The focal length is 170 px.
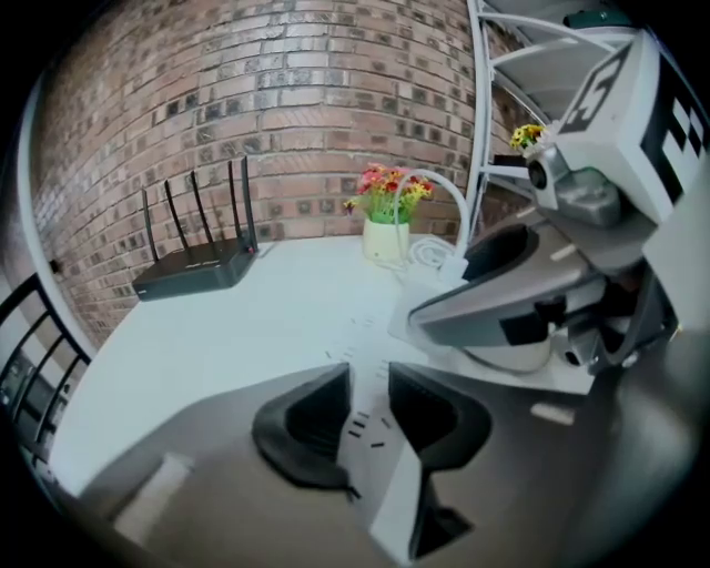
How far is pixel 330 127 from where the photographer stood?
332 millimetres

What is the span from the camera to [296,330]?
18.1 cm

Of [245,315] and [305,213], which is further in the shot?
[305,213]

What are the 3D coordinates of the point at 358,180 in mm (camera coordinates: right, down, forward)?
(-1, -281, 421)

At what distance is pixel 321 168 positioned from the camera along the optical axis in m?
0.383

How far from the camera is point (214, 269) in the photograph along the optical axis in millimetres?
219

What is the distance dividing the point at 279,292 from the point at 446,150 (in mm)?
617

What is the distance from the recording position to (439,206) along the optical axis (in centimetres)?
51.3

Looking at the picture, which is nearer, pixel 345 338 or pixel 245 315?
pixel 345 338

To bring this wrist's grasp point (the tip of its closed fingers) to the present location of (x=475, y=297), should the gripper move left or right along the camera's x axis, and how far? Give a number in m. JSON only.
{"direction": "right", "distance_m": 0.044}

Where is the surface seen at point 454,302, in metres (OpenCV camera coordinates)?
(0.047, 0.010, 0.075)

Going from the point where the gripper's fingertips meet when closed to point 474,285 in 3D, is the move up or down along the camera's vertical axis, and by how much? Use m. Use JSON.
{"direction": "up", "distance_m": 0.051}

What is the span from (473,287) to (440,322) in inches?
0.92

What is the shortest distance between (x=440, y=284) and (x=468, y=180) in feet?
2.064

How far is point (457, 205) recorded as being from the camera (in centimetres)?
52.4

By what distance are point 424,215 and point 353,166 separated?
27.8 cm

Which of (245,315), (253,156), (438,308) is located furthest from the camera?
(253,156)

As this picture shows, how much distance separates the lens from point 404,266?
324mm

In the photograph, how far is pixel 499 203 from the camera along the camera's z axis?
554 mm

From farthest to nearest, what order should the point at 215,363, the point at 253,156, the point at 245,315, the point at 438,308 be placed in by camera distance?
1. the point at 253,156
2. the point at 245,315
3. the point at 215,363
4. the point at 438,308

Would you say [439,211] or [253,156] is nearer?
[253,156]

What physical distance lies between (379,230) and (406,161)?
0.956ft

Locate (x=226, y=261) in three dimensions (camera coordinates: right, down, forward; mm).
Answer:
(-219, -33, 234)

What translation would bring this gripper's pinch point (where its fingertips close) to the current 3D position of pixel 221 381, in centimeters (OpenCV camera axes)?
(-13.7, 4.1, 0.7)

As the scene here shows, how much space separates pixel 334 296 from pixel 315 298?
0.027 metres

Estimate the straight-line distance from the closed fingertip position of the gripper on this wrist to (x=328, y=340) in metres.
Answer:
0.073

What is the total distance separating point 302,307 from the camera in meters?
0.214
